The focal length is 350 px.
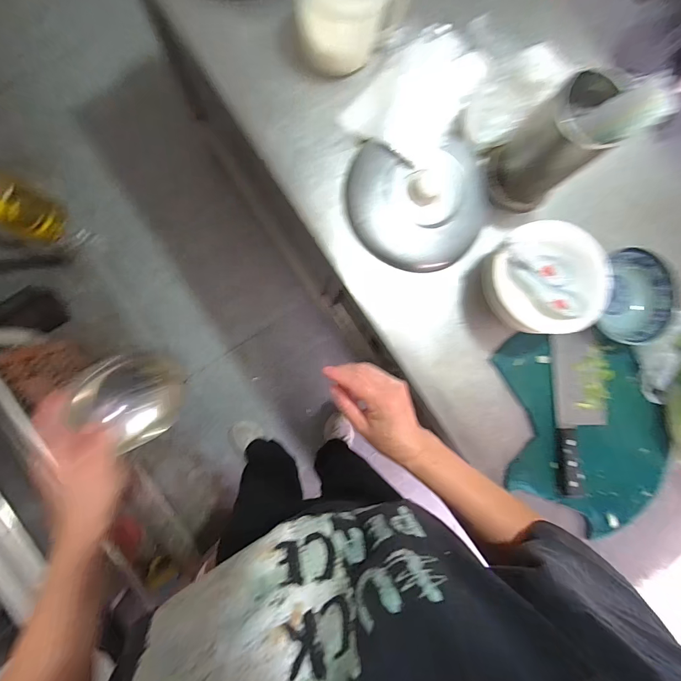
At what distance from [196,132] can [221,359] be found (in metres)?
0.728

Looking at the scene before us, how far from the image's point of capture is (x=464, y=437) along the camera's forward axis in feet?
1.726

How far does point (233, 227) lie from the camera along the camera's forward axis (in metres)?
1.213

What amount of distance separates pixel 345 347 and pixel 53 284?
1012 mm

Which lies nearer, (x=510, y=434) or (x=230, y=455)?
(x=510, y=434)

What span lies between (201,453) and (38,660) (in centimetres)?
93.0

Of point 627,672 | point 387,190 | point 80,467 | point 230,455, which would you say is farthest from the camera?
point 230,455

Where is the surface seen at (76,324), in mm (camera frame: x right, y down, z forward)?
(-844, -50, 1129)

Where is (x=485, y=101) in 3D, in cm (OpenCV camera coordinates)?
(21.7, -35.8, 52.8)

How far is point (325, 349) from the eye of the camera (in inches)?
45.84

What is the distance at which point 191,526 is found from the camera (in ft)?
3.822

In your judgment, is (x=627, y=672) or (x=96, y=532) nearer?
(x=627, y=672)

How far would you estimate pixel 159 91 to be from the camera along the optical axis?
106.2 centimetres

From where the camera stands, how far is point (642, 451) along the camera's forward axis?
21.69 inches

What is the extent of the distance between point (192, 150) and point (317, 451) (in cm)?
105.8

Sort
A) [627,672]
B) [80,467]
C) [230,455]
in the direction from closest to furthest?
1. [627,672]
2. [80,467]
3. [230,455]

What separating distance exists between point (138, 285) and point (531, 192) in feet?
3.868

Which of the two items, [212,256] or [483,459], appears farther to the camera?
[212,256]

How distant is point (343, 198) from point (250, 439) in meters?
0.897

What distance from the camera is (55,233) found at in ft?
3.876

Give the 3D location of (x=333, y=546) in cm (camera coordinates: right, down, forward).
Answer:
(-0.6, 16.3, 27.9)

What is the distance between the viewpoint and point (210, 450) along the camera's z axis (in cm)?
119.2

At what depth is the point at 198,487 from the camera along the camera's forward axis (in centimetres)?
120.4
